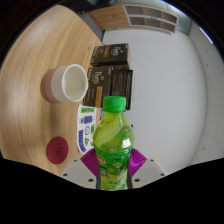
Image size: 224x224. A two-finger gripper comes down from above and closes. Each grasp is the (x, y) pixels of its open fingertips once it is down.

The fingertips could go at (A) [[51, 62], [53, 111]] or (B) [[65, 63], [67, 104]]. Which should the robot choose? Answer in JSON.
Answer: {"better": "B", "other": "slips"}

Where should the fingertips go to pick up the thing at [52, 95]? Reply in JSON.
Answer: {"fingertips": [[64, 62], [66, 105]]}

